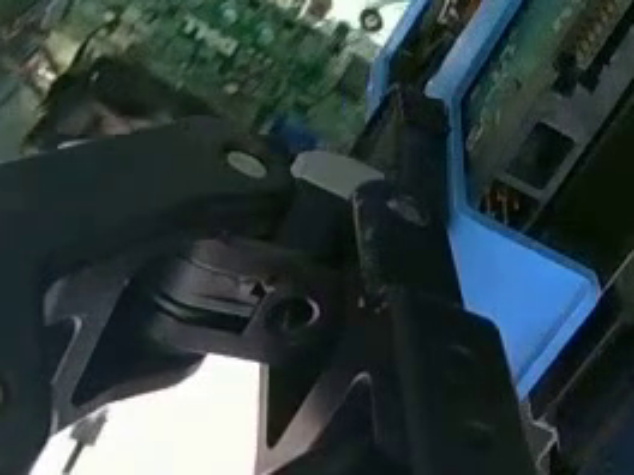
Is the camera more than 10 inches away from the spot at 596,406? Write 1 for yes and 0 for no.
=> 0
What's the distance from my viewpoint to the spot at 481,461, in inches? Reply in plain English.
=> It's about 3.0 inches away.
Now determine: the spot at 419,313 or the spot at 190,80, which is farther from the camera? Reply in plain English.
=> The spot at 190,80 is further.
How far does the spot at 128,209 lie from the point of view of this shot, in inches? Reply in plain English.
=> I'd say 3.8 inches.
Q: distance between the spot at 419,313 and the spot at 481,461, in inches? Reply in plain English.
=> 0.7 inches or so.
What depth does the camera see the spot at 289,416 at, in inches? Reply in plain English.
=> The spot at 289,416 sits about 4.2 inches away.
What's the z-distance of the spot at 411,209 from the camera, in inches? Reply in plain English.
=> Close to 4.6 inches.
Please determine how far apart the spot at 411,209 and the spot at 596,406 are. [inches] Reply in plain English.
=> About 1.4 inches apart.
